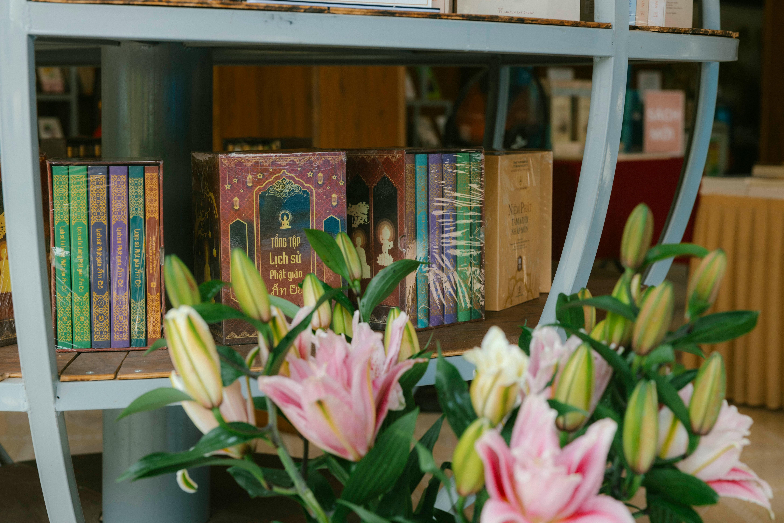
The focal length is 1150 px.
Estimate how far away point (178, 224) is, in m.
1.77
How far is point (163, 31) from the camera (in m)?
1.27
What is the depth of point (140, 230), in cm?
148.8
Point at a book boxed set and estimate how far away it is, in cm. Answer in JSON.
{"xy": [265, 219], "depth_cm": 151.6}
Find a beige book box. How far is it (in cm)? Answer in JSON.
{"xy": [517, 226], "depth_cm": 185.7}
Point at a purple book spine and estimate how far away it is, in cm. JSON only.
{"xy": [118, 255], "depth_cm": 148.4}
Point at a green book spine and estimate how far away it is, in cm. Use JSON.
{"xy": [79, 256], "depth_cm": 147.8}
